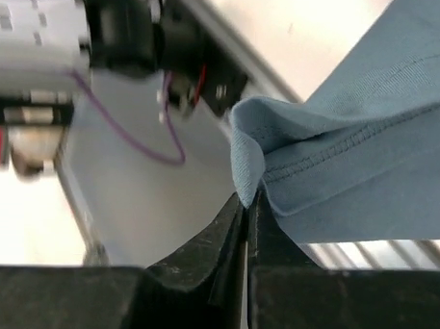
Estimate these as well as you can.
How far ahead of the fingertips is the t-shirt located at 429,116, measured along the gripper's pointing direction in millimeters?
Roughly 79 millimetres ahead of the tips.
Does the t-shirt located at 429,116 lie on the left-hand or right-hand side of the gripper?
right
